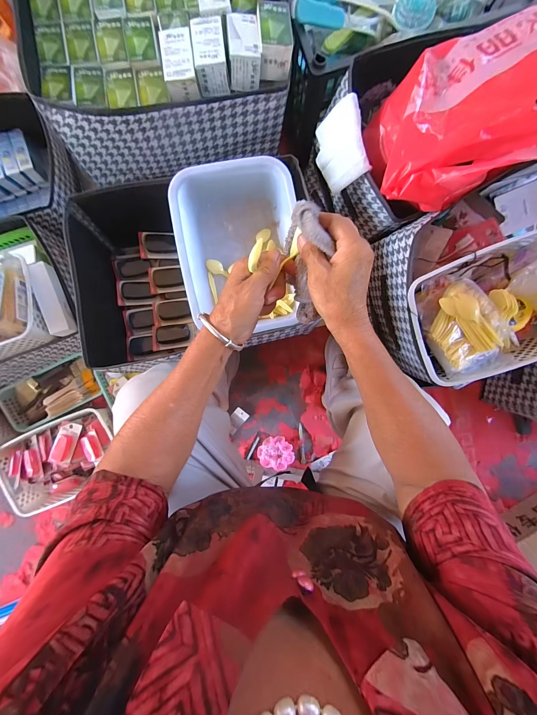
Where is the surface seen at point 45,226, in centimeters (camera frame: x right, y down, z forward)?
(-51.4, -30.2, 61.9)

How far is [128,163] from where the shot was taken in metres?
0.540

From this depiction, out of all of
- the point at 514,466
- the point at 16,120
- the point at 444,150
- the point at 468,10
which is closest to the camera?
the point at 444,150

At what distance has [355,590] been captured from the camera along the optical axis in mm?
194

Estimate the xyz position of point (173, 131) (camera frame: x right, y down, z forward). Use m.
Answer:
(-0.169, -0.404, 0.482)

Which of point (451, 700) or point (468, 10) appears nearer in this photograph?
point (451, 700)

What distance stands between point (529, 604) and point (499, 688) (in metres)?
0.062

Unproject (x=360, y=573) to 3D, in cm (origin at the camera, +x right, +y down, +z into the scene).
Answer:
(7.1, 16.6, 20.7)

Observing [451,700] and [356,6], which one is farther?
[356,6]

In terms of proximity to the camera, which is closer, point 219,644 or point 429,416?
point 219,644

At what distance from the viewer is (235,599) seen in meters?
0.181

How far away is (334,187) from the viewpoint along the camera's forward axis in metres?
0.488

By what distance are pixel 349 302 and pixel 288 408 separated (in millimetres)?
570

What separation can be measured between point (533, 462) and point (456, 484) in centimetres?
83.2

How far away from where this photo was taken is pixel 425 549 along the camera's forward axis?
0.226 m

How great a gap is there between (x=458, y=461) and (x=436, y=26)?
0.909 m

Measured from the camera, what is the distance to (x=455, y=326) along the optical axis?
0.445 metres

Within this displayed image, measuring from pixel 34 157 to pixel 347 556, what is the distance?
1.061 m

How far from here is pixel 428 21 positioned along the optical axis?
0.580 meters

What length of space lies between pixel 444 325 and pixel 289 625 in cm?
45.1

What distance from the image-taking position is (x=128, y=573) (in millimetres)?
182

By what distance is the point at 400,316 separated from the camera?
0.490m

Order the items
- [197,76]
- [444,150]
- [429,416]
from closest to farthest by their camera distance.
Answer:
[429,416]
[444,150]
[197,76]
